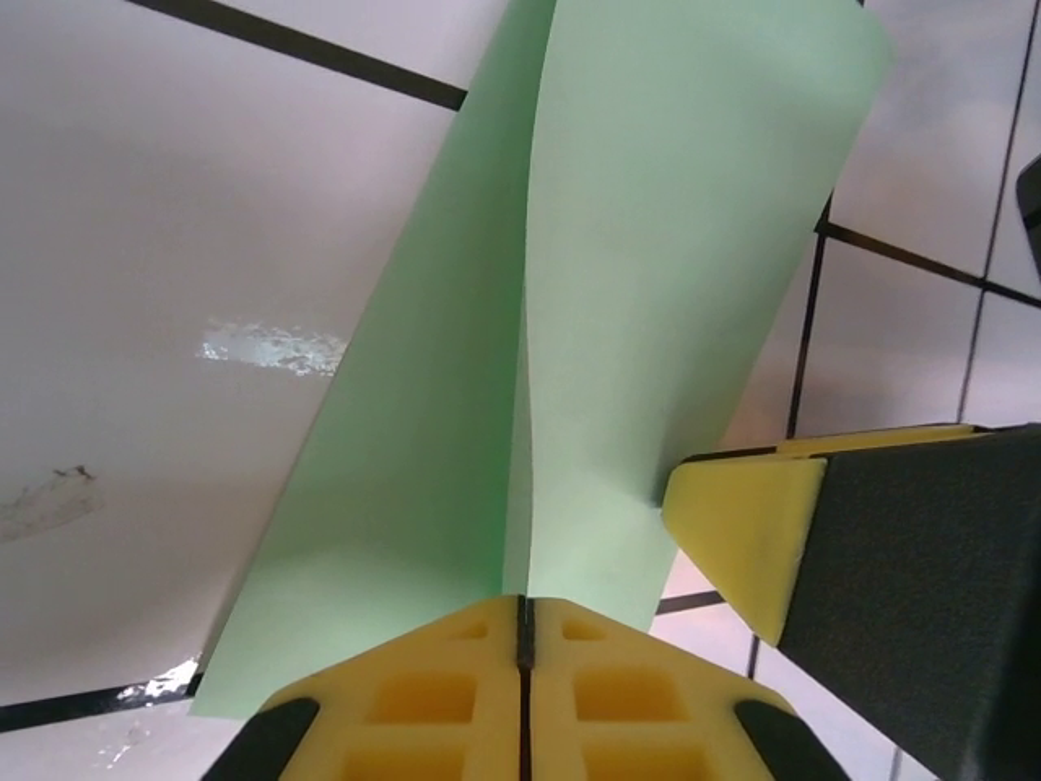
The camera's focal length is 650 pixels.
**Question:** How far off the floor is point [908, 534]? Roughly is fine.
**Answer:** 6 cm

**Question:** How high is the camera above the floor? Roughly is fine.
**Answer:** 11 cm

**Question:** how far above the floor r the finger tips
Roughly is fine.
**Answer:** 3 cm

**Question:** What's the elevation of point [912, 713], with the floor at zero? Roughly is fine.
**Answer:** 6 cm

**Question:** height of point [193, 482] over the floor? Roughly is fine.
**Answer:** 0 cm

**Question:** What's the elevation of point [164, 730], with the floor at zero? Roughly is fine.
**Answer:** 0 cm

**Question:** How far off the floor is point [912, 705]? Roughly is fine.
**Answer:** 6 cm

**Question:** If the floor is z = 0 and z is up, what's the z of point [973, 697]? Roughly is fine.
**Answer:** 7 cm

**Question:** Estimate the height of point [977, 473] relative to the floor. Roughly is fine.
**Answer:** 6 cm

